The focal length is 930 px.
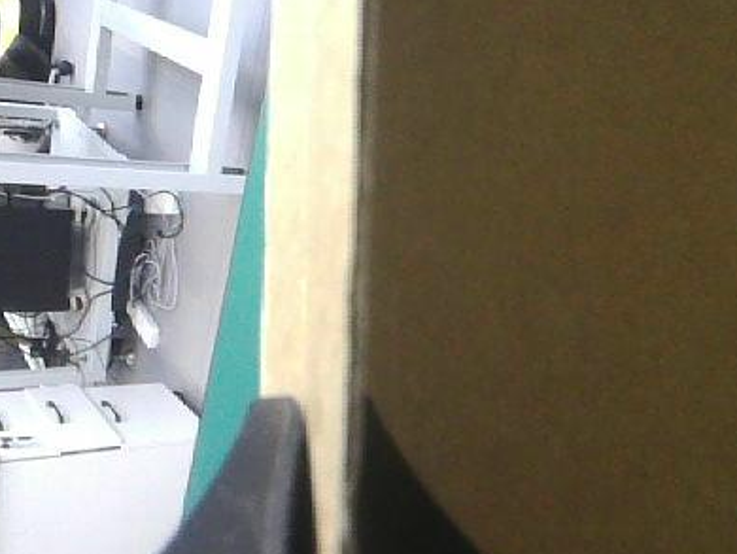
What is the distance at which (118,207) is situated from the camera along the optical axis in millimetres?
2675

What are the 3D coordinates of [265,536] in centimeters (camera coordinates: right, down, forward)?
(-0.9, 2.3, 8.5)

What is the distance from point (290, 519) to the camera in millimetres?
90

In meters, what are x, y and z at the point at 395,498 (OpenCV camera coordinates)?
(0.003, 0.021, 0.091)

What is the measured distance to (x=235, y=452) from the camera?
10.1 cm

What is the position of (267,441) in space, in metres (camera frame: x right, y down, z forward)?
(-0.011, 0.018, 0.103)

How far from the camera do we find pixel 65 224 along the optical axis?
2.749 meters

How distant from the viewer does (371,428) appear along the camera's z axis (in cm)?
10.1

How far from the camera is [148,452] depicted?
2.427 m

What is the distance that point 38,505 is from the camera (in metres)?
2.307

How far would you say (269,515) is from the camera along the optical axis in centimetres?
8.8

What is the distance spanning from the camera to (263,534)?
85 mm
